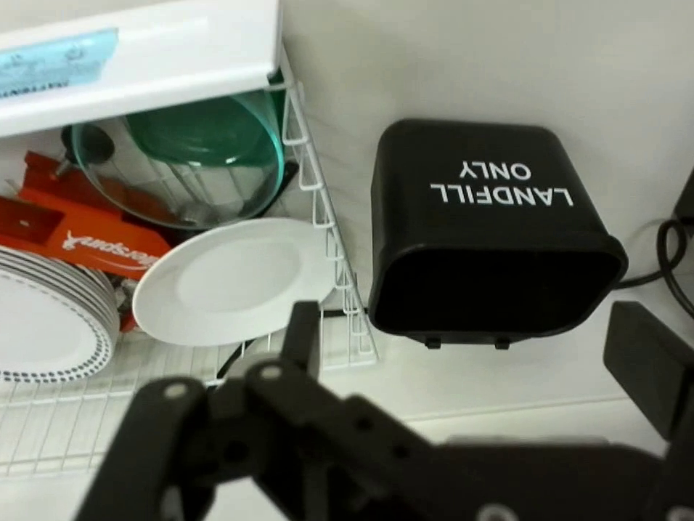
Query: Locate the bin and estimate the distance from the camera (cm).
Result: 488,220, 39 cm
